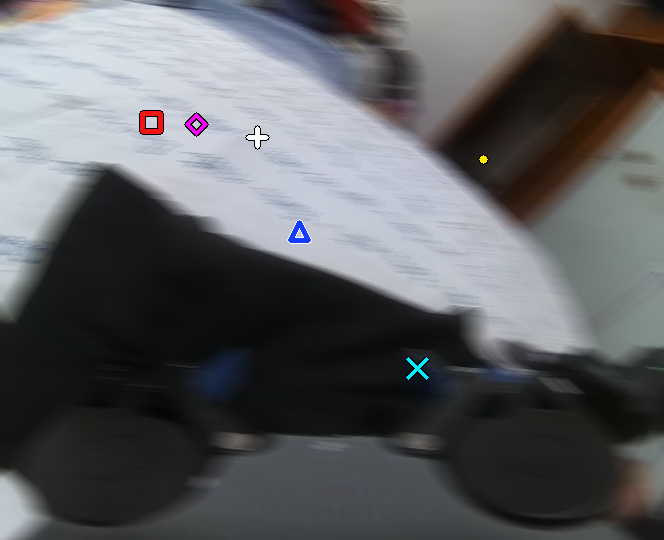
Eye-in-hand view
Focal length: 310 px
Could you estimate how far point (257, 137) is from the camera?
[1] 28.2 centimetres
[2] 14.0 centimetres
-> 1
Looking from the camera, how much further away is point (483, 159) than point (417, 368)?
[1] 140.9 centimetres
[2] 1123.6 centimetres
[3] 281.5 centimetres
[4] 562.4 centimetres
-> 3
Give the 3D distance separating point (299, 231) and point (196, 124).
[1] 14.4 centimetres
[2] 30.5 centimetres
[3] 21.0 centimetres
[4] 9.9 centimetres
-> 1
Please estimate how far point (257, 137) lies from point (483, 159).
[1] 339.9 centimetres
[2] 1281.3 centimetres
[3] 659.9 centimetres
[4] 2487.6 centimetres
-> 1
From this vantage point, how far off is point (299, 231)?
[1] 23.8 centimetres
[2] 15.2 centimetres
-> 1
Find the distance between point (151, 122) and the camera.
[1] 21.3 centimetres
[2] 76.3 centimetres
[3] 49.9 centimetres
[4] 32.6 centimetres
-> 1
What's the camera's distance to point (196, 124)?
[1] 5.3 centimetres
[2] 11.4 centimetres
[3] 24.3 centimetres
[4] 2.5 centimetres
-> 3
